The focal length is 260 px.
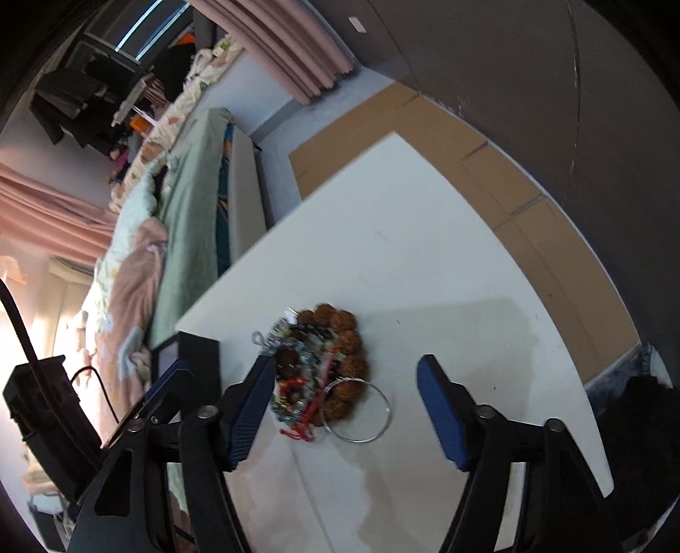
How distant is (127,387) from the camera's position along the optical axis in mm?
360

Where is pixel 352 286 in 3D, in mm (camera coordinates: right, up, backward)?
(8, 5, -215)

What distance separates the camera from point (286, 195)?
3.585 ft

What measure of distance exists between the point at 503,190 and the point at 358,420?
69.4 cm

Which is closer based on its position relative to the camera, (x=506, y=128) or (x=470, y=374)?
(x=470, y=374)

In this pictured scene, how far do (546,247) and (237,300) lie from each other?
655mm

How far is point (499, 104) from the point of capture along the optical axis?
0.447 metres

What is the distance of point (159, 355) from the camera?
0.955 feet

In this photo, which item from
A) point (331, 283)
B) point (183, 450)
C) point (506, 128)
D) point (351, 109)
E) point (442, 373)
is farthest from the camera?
point (351, 109)

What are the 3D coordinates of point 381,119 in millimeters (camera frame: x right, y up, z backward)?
(159, 728, -921)

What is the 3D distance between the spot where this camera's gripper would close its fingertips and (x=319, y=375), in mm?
63

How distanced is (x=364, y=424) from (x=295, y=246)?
0.606 ft

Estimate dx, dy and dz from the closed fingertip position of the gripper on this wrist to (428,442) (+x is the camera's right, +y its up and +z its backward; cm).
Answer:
(5.5, -6.2, -1.7)

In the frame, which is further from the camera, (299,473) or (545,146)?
(545,146)

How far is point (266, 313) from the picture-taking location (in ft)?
0.871

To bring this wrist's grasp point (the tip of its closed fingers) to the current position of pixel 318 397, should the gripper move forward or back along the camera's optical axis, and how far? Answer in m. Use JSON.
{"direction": "forward", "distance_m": 0.051}

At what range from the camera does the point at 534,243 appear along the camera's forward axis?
1.659 feet

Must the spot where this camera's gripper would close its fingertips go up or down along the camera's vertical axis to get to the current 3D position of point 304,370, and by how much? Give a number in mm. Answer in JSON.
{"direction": "down", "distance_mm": 23}

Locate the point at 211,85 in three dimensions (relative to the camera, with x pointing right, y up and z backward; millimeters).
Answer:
(-775, 1211, -1024)

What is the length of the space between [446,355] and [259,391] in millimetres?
118

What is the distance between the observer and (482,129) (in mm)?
634

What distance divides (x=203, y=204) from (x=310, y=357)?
67.2 cm

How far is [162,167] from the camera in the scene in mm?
751

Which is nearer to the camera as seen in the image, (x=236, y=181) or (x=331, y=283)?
(x=331, y=283)

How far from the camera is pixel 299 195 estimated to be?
40.94 inches

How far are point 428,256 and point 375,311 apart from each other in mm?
57

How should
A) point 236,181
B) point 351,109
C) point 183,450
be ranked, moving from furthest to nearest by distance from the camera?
point 351,109, point 236,181, point 183,450
